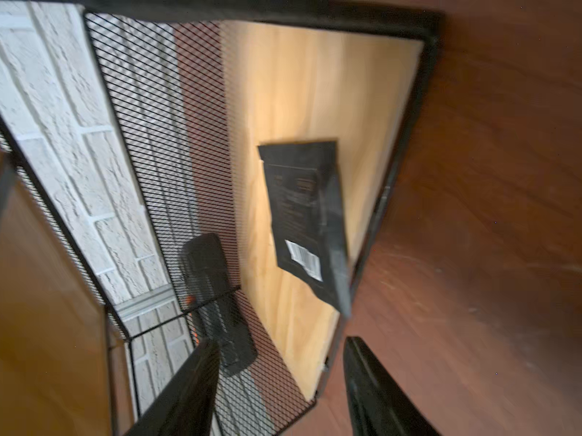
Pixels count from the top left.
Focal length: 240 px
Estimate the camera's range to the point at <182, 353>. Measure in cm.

Around 59.6cm.

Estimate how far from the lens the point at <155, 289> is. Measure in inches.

Around 26.2in.

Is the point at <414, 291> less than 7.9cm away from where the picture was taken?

No.

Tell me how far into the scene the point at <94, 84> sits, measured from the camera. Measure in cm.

Around 36.4cm.

